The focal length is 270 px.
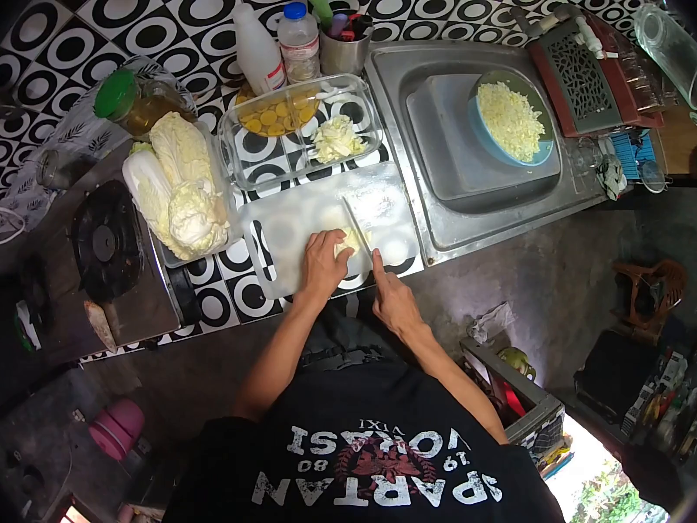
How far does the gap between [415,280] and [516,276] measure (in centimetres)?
69.4

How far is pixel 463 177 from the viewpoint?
48.4 centimetres

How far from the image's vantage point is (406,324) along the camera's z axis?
43.5 cm

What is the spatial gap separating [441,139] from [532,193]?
35.0 cm

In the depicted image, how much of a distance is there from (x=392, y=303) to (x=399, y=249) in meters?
0.135

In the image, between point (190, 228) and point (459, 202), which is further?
point (459, 202)

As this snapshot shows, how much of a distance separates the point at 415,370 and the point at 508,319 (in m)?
1.415

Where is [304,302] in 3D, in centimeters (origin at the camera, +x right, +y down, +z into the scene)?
(-7.1, 6.7, 43.1)

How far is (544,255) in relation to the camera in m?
1.407

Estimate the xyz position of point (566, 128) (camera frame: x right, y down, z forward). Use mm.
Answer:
(603, -369, 485)

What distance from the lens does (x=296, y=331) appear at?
403 mm

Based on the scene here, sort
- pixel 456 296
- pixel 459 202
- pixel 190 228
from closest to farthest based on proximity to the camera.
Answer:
pixel 190 228
pixel 459 202
pixel 456 296

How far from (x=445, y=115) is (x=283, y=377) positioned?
22.00 inches

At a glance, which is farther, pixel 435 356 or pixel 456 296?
pixel 456 296

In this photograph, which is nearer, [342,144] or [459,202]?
[342,144]

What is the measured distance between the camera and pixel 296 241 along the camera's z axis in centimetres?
50.2

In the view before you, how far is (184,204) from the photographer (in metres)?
0.323

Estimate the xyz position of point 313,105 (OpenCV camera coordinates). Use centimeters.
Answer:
(-7.0, -31.0, 46.7)

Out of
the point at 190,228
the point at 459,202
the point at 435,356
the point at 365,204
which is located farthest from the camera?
the point at 459,202

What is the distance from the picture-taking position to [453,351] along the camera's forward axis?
1429 mm

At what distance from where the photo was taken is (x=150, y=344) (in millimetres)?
443

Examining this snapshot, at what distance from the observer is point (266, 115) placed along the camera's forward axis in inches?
18.00

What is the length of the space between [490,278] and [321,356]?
1.303 meters
